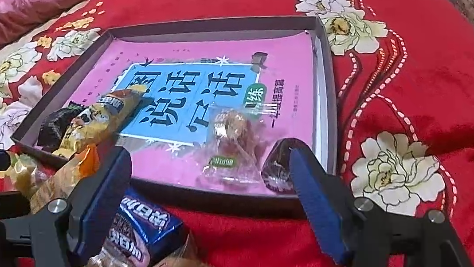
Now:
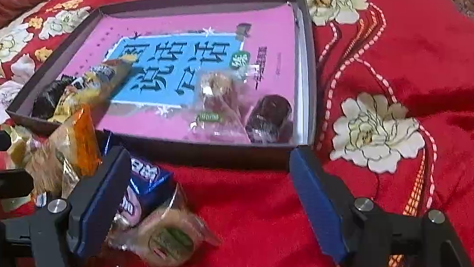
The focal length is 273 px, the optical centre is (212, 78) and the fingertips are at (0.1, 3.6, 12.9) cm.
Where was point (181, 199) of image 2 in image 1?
[191, 249]
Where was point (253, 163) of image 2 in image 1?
[268, 211]
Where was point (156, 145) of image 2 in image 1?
[166, 190]
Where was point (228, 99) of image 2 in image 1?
[243, 140]
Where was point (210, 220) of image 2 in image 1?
out of view
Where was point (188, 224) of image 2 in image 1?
out of view
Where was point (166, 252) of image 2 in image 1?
out of view
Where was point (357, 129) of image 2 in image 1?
[376, 170]
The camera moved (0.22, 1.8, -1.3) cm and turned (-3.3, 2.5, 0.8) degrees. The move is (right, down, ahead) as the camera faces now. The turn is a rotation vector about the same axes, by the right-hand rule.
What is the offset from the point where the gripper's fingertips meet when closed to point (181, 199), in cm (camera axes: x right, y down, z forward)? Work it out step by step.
In image 1: (191, 249)
Lens distortion: too large to triangulate
Estimated depth ~ 15.2 cm
Right of the camera ~ -1.9 cm
Down from the camera ~ 7.3 cm
From the fingertips = (right, down, depth) - fingertips = (-1.9, 7.3, 15.2) - (0.1, 3.6, 12.9) = (-2.0, 3.7, 2.3) cm
Would closing now pinch that exact spot? no
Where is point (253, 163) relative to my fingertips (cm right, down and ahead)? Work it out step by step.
In image 1: (268, 211)
Lens distortion: too large to triangulate
Estimated depth ~ 17.1 cm
Right of the camera ~ 2.7 cm
Down from the camera ~ 5.6 cm
From the fingertips = (right, down, depth) - fingertips = (2.7, 5.6, 17.1) - (0.1, 3.6, 12.9) = (2.6, 2.0, 4.2) cm
Would closing now pinch that exact spot? no
